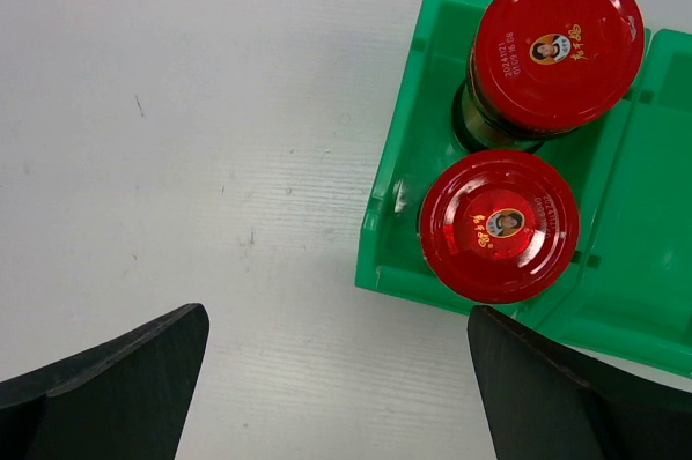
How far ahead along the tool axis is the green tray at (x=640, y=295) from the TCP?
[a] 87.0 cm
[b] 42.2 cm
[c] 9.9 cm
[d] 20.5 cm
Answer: [c] 9.9 cm
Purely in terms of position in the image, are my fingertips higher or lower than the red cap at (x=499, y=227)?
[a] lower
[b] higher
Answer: [a] lower
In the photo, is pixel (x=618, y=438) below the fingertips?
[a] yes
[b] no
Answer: [a] yes
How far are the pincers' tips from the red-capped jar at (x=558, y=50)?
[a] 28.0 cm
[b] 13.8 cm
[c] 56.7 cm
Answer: [b] 13.8 cm
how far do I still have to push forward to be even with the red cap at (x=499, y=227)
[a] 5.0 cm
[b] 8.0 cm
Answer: [a] 5.0 cm
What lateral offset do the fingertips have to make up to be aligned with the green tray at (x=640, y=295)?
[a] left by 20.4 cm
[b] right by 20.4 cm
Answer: [b] right by 20.4 cm
